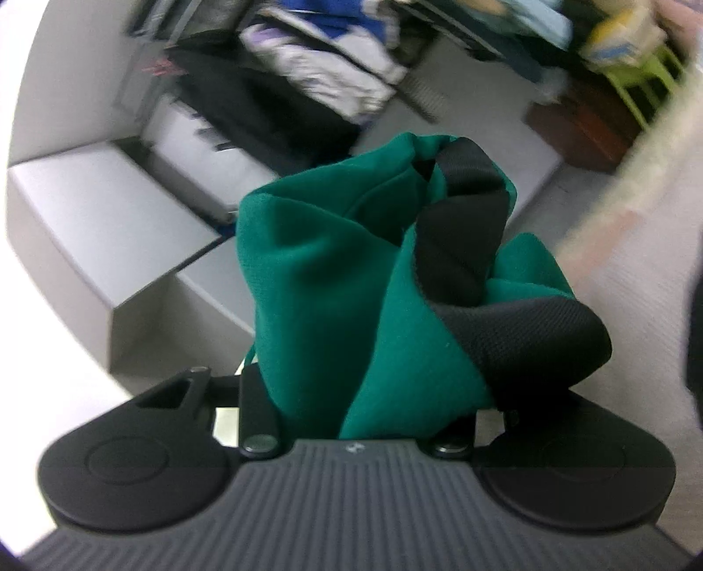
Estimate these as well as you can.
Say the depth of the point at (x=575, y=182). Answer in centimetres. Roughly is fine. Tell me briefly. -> The point at (x=575, y=182) is at a depth of 133 centimeters.
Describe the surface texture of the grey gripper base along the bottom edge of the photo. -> It is ribbed, with fine parallel ridges running along it.
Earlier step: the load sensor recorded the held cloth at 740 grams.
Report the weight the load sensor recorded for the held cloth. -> 740 grams.
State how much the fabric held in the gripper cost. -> Can't tell from a photo.
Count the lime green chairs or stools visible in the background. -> One.
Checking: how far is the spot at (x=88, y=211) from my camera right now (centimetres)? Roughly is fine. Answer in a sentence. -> Relative to the camera, the spot at (x=88, y=211) sits at a depth of 120 centimeters.
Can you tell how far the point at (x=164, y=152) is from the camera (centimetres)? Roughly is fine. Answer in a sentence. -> The point at (x=164, y=152) lies at roughly 189 centimeters from the camera.
